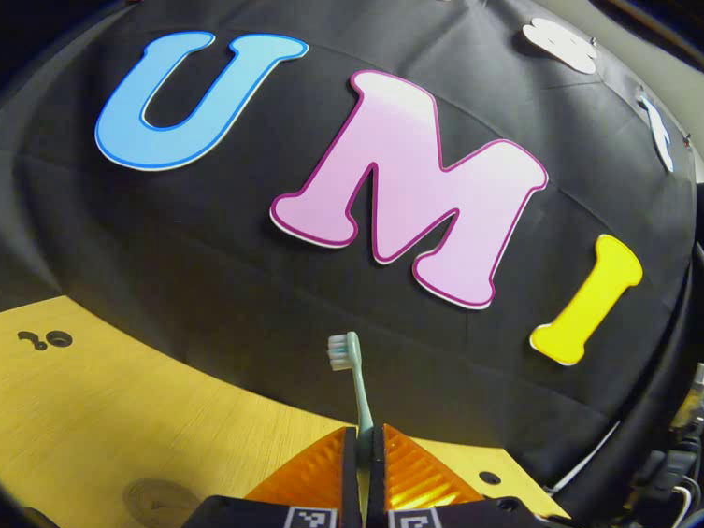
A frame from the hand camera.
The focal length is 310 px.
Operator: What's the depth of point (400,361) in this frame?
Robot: About 45.5 centimeters
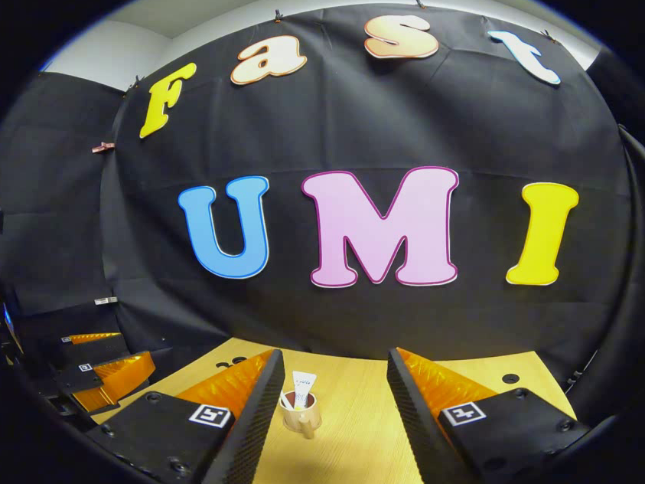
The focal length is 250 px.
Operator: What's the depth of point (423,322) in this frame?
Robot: About 59.1 centimeters
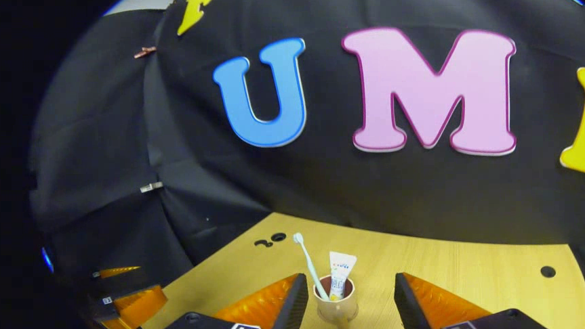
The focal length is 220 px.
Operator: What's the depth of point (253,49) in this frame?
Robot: About 50.2 centimeters
